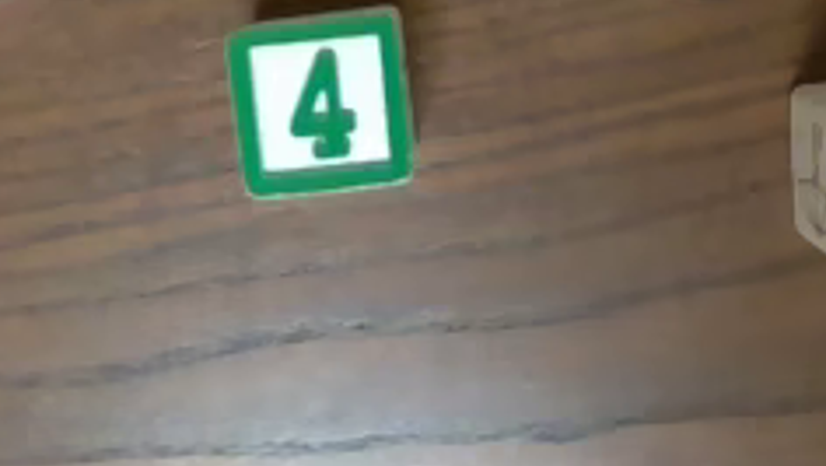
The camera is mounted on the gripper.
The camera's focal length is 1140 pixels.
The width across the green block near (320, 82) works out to 1.2 in.
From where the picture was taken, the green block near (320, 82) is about 7.8 in away.
